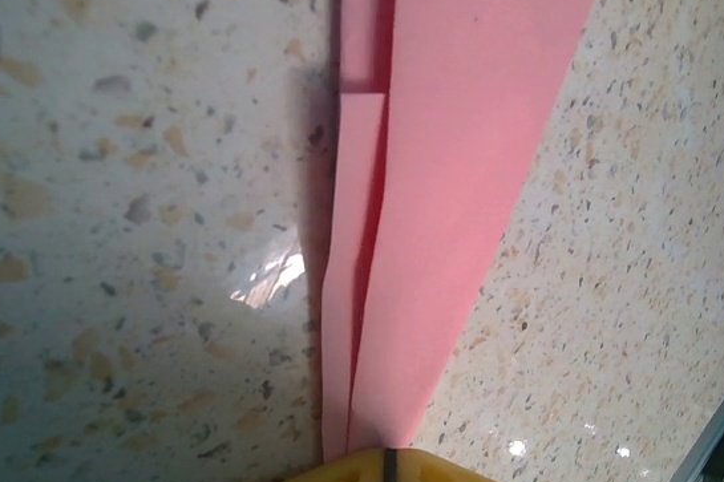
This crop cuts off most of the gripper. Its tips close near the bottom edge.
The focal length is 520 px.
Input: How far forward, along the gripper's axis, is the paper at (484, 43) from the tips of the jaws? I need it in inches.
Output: In the pointing direction, the distance still to close between the jaws and the paper at (484, 43) is 0.7 inches.
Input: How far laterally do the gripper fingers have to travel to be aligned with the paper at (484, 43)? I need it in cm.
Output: The left/right displacement of the paper at (484, 43) relative to the tool tip is 1.3 centimetres to the right.
